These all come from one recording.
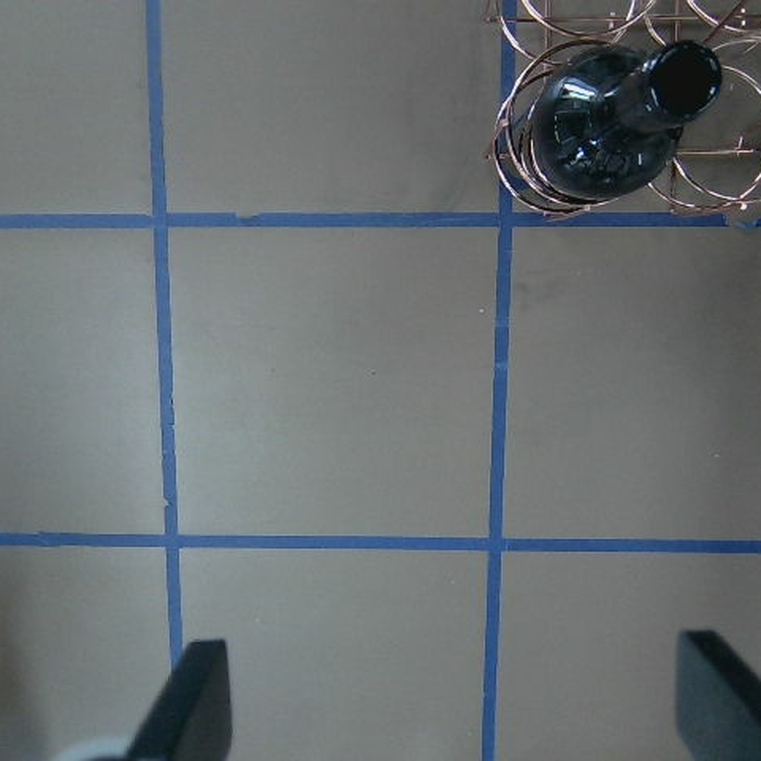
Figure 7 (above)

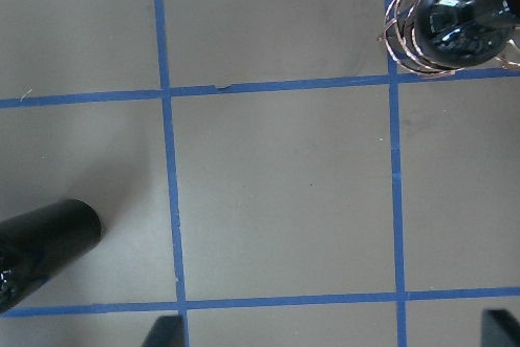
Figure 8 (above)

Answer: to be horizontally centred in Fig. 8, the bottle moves right.
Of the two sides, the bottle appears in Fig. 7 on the right.
